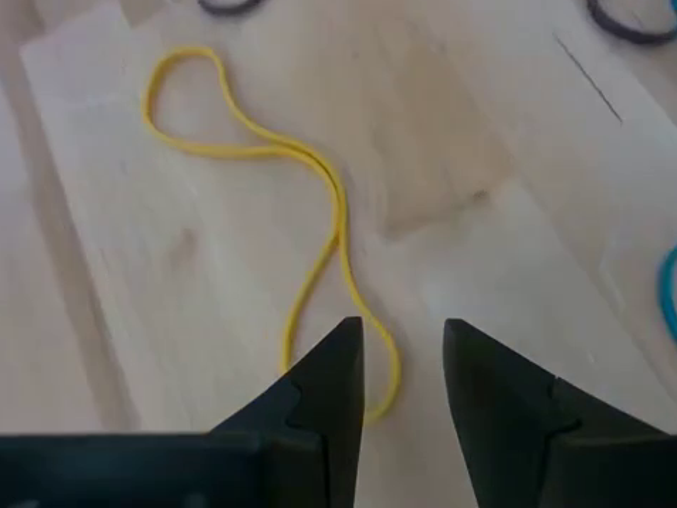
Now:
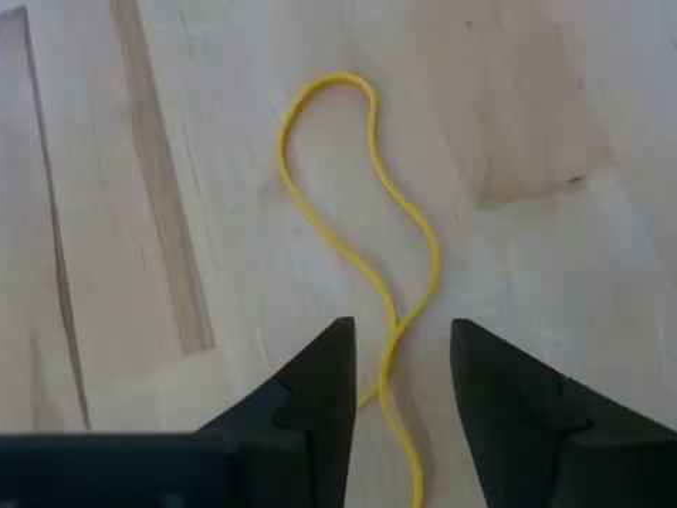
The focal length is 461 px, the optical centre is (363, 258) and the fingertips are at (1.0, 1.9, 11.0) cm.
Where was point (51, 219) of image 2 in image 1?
out of view
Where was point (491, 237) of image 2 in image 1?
[402, 267]
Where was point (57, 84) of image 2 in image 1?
out of view
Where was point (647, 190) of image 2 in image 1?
[553, 194]
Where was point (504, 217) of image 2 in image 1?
[413, 244]
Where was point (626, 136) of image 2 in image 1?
[524, 142]
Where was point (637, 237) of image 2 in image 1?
[550, 243]
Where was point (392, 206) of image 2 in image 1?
[304, 248]
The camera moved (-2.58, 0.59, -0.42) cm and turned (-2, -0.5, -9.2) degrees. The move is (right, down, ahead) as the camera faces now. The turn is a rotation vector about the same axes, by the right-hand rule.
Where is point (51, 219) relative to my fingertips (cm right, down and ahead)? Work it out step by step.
Same point in image 1: out of view, so can't triangulate
Depth ≈ 15.5 cm
Right of the camera = (x - centre x) · depth / focal length = (51 - 363) · 15.5 / 461 = -10.5 cm
Down from the camera = (y - centre y) · depth / focal length = (219 - 258) · 15.5 / 461 = -1.3 cm
Offset = (right, down, depth) - fingertips = (-10.5, -1.3, 15.5) - (1.0, 1.9, 11.0) = (-11.5, -3.2, 4.5) cm
If I closed now, would that point be between the fingertips? no
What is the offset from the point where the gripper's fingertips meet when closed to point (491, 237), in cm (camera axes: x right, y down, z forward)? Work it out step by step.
Same point in image 1: (402, 267)
Lens distortion: small
With the camera's turn undone = (402, 267) rotated by (2, 0.5, 9.2) degrees = (405, 257)
Shift in x = 405 - 491 = -86 px
Pixels from centre = 405 - 363 = 42 px
Depth = (focal length · move right - pixels from centre · move ahead) / shift = (461 · (-2.58) - 42 · (-0.42)) / (-86) = (-1189.38 - (-17.64)) / (-86) = -1171.74 / (-86) = 13.6 cm
Right of the camera = (x - centre x) · depth / focal length = (491 - 363) · 13.6 / 461 = 3.8 cm
Down from the camera = (y - centre y) · depth / focal length = (237 - 258) · 13.6 / 461 = -0.6 cm
Offset = (right, down, depth) - fingertips = (3.8, -0.6, 13.6) - (1.0, 1.9, 11.0) = (2.8, -2.5, 2.6) cm
If I closed now, would that point be between the fingertips? no
